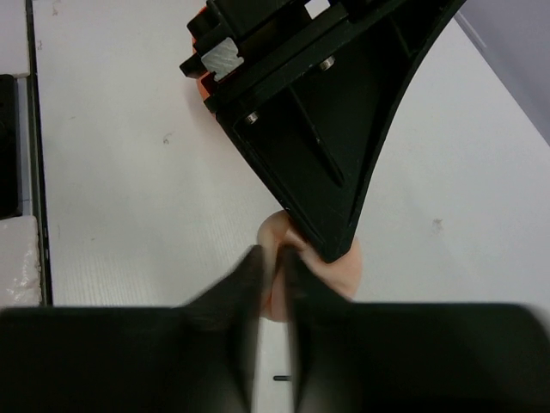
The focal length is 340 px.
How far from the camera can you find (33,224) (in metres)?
0.347

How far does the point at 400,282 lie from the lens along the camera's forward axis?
38.3 cm

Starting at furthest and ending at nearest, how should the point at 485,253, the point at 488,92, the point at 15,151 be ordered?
the point at 488,92 > the point at 485,253 > the point at 15,151

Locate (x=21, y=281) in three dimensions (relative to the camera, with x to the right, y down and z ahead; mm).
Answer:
(-241, 74, 322)

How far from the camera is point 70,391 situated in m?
0.030

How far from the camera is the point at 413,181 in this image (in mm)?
449

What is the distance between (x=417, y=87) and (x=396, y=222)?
0.248 m

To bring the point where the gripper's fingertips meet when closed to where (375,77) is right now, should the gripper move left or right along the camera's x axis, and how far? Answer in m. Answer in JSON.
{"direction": "right", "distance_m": 0.037}

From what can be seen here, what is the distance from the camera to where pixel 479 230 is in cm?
43.0

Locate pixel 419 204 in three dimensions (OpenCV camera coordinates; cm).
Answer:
(19.0, -0.1, 43.3)

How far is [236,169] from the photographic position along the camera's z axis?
0.414 metres

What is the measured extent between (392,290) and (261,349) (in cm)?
15.9

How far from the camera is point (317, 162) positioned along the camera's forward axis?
0.128 meters

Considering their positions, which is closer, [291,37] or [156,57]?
[291,37]

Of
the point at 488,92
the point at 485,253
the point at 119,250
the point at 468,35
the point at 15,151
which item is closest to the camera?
the point at 119,250

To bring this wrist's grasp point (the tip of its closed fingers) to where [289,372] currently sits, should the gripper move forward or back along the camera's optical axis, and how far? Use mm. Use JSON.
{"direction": "forward", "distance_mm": 175}

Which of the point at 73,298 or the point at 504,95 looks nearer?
the point at 73,298

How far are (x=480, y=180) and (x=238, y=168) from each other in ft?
1.103

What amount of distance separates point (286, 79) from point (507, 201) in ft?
1.569

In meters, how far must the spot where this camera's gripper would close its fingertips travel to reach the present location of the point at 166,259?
0.235

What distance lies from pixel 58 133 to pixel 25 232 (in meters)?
0.125

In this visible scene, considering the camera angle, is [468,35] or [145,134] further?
[468,35]

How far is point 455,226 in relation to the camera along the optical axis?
1.401ft

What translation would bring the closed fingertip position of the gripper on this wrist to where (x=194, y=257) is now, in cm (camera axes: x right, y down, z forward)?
(-8.2, 3.5, 21.0)

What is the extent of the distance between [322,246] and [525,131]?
0.553 meters

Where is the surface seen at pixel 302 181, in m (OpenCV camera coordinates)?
(0.012, -0.009, 0.130)

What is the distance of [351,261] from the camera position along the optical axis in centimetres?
15.9
